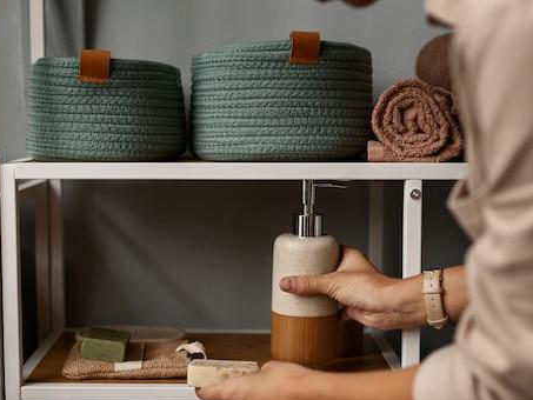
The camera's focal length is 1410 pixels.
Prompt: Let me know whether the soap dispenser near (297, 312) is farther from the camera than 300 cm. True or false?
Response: False.

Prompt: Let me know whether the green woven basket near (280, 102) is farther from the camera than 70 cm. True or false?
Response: True.

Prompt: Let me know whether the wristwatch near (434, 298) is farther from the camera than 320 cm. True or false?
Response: False.

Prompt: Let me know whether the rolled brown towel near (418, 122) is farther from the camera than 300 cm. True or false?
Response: False.

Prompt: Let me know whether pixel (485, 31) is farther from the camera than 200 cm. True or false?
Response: False.

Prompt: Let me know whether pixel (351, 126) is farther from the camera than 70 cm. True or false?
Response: True.

